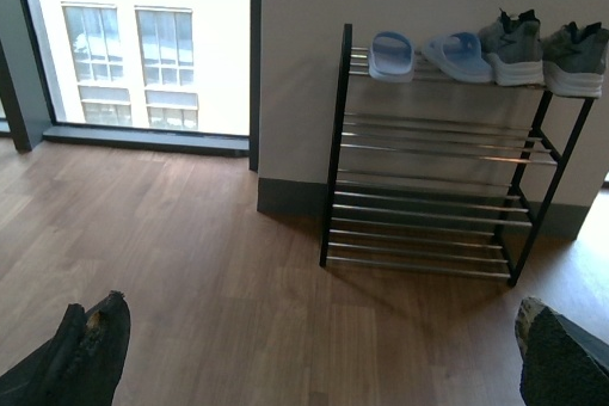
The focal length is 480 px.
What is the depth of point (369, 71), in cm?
92.4
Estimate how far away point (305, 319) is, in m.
0.966
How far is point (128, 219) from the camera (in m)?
1.245
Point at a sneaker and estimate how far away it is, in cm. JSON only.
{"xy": [510, 43], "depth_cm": 83.2}
